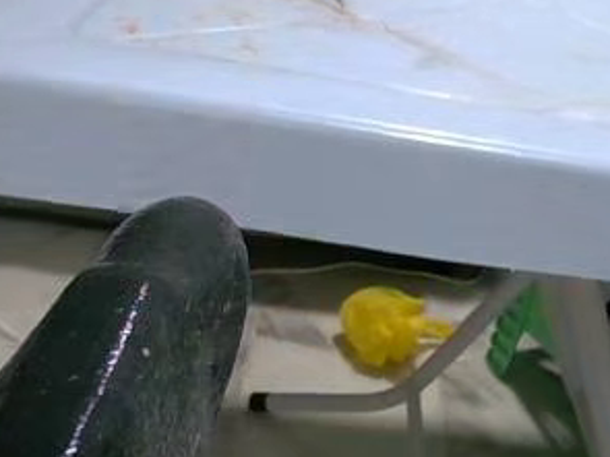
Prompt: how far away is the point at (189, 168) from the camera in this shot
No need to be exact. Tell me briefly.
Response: I'd estimate 25 cm.

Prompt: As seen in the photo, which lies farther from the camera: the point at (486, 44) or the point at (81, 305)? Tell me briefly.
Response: The point at (486, 44) lies farther out.

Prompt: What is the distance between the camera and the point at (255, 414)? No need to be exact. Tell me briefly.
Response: That's 114 cm.

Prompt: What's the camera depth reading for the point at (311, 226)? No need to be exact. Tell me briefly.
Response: Around 26 cm.

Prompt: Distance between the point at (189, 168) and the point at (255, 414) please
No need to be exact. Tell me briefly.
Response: I'd say 92 cm.

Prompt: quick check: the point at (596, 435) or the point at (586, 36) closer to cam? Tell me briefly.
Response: Looks like the point at (586, 36).

